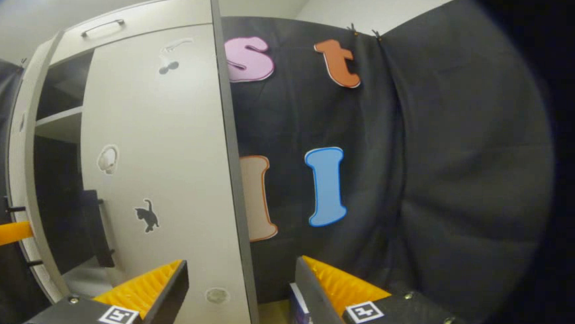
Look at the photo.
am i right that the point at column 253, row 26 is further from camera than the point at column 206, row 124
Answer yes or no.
Yes.
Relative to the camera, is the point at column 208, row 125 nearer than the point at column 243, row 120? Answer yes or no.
Yes.
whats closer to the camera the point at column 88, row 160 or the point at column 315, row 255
point at column 88, row 160
